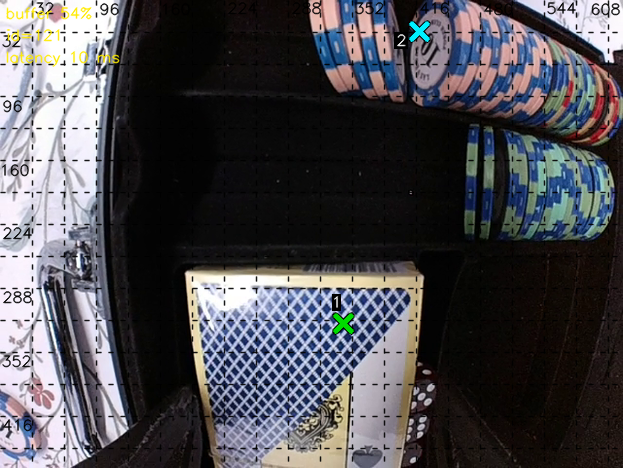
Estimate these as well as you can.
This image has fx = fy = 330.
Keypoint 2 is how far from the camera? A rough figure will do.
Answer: about 9 centimetres
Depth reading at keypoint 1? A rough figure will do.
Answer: about 8 centimetres
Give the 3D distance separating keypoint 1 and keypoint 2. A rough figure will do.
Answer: about 10 centimetres
